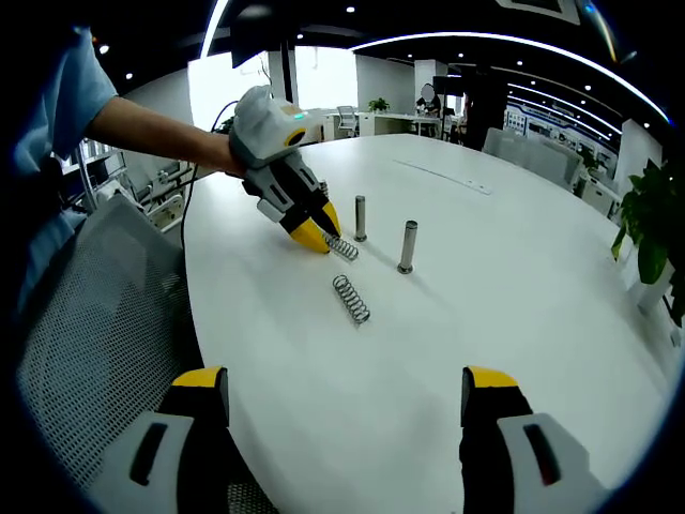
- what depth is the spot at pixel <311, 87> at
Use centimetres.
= 357
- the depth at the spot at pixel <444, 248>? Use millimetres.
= 270
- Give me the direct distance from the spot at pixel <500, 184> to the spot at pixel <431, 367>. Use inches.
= 22
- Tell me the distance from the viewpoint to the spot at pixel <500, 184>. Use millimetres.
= 483
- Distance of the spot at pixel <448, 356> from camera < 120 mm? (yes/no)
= no
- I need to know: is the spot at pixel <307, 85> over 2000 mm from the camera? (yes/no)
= yes
